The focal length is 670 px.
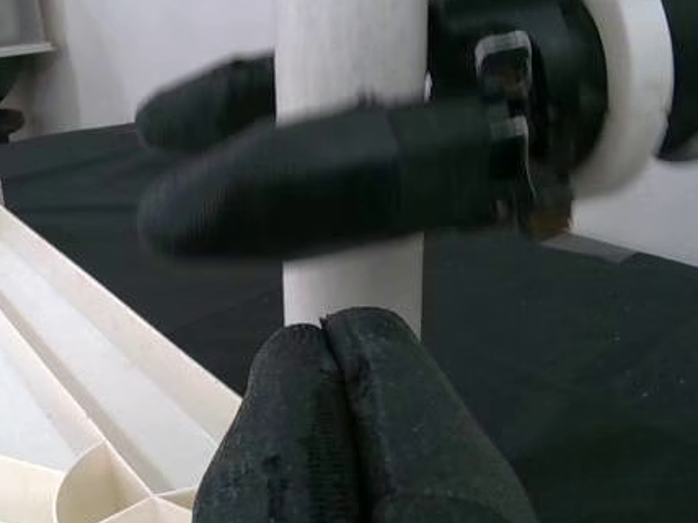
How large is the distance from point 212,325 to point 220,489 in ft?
1.051

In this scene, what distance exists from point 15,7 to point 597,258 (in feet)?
3.119

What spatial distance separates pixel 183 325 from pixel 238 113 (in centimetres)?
21.7

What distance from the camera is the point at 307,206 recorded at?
0.122 m

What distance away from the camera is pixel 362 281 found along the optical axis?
0.151 meters

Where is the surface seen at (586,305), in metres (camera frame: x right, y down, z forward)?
(0.149, 0.028, 0.430)

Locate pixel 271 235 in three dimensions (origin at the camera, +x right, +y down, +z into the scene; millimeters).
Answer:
(-14, -5, 121)

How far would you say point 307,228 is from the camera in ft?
0.406

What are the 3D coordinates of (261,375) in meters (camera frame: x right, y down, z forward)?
(-0.010, 0.014, 0.078)

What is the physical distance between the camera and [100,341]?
335 mm

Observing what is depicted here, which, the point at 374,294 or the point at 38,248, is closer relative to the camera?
the point at 374,294

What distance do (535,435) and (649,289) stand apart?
7.71 inches

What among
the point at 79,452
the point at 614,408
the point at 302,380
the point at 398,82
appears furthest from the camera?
the point at 614,408

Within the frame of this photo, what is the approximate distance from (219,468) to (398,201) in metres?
0.076

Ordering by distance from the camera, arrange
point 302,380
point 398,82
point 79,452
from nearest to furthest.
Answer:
point 302,380
point 398,82
point 79,452

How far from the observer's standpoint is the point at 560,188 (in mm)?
148

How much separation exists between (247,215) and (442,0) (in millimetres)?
72

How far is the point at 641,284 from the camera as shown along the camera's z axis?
459mm

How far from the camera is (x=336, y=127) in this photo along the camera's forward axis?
0.126 meters

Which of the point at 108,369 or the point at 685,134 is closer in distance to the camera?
the point at 685,134

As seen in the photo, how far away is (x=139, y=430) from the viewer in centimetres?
26.7

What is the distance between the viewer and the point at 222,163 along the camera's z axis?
11.8cm

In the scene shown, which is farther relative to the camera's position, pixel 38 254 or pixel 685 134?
pixel 38 254
